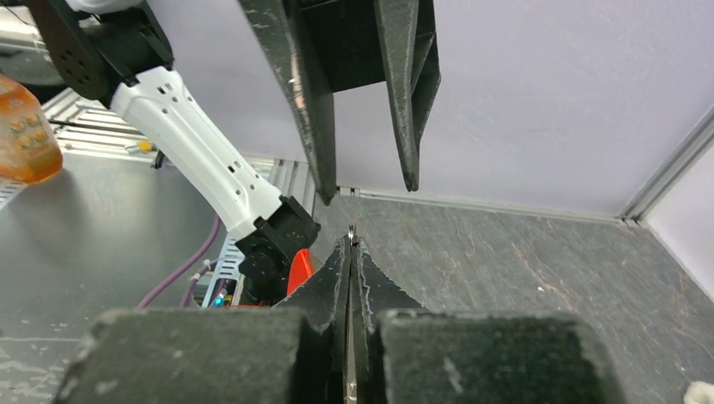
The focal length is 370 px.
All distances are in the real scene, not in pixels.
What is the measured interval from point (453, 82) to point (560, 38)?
0.581ft

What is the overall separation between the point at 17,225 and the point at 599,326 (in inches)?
34.42

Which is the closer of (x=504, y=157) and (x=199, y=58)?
(x=199, y=58)

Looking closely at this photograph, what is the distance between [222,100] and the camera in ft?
2.152

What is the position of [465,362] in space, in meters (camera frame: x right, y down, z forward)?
(0.009, 0.014, 0.031)

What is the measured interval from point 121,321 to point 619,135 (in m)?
0.867

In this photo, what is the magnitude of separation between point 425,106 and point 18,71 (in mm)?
1165

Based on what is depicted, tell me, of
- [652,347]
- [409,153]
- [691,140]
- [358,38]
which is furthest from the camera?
[691,140]

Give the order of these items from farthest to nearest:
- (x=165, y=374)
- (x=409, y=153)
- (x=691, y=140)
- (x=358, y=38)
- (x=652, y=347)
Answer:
1. (x=691, y=140)
2. (x=652, y=347)
3. (x=358, y=38)
4. (x=409, y=153)
5. (x=165, y=374)

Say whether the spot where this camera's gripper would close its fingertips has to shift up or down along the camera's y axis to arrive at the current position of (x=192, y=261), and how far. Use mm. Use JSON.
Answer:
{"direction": "down", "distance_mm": 65}

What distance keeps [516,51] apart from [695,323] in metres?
0.525

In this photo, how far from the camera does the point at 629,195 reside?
80.2cm

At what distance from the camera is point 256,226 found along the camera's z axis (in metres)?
0.393

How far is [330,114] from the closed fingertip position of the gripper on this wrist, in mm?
69

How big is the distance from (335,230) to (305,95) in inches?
18.93

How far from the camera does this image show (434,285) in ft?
1.835

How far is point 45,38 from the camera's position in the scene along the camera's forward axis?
32.9 cm

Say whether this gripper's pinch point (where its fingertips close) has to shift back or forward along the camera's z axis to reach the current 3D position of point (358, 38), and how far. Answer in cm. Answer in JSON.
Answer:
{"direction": "forward", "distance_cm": 3.0}

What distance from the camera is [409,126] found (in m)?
0.144

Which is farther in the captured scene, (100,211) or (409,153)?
(100,211)

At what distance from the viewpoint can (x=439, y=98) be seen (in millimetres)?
653

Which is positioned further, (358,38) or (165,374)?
(358,38)

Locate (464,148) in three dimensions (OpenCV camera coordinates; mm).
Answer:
(216, -108, 721)

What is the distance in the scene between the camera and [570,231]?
2.326ft

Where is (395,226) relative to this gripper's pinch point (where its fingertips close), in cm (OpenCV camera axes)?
(7.2, 2.5, 49.5)

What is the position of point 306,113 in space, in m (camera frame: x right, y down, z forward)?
(-0.020, -0.036, 0.147)

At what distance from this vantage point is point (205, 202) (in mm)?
614
